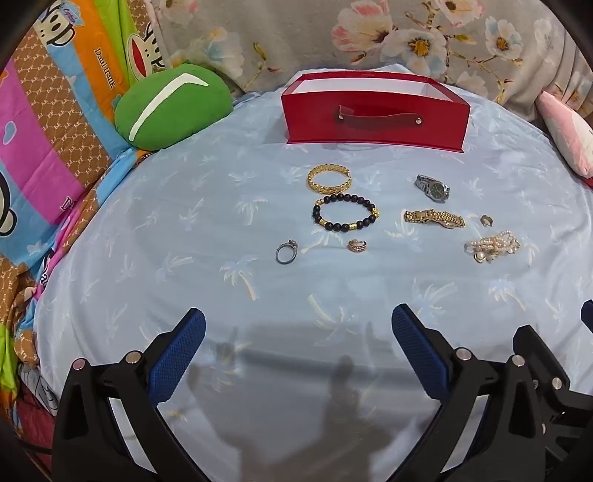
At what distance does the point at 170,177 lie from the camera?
37.9 cm

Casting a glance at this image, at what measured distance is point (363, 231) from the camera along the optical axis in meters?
0.226

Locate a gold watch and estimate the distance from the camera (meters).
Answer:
(433,218), 0.213 meters

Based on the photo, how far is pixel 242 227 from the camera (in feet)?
0.840

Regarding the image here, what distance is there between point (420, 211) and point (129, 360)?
26.9 cm

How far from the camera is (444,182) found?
0.259 m

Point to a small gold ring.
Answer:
(358, 245)

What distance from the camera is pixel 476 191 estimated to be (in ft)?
0.785

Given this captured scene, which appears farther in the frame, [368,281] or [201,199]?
[201,199]

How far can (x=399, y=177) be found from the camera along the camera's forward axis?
0.277 metres

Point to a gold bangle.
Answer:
(329, 179)

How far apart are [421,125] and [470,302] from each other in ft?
0.943

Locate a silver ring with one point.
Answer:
(285, 251)

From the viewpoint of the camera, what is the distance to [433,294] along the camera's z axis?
167 millimetres

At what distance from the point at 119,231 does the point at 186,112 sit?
39.1cm

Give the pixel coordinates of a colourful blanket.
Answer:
(44, 148)

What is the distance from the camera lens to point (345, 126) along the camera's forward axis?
337 mm

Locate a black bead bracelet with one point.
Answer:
(344,217)

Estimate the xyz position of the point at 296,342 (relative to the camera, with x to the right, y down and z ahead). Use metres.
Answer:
(0.000, 0.078, 0.164)

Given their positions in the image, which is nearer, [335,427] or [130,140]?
[335,427]

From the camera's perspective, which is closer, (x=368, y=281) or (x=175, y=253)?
(x=368, y=281)

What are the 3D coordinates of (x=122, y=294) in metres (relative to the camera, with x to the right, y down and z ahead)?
(-0.215, 0.066, 0.216)

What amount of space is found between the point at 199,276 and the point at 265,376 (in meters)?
0.124
